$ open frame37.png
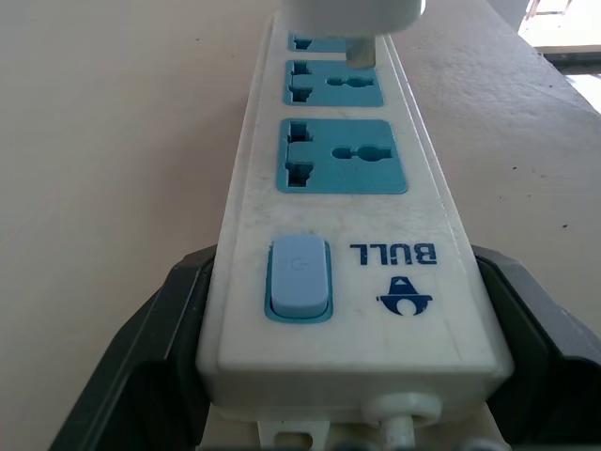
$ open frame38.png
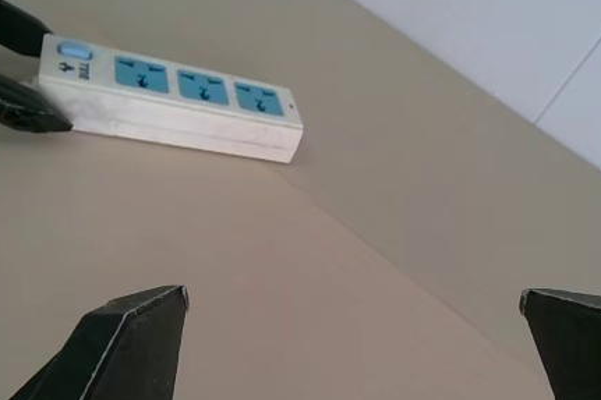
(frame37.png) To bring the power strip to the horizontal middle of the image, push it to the left.
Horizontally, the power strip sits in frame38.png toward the left.
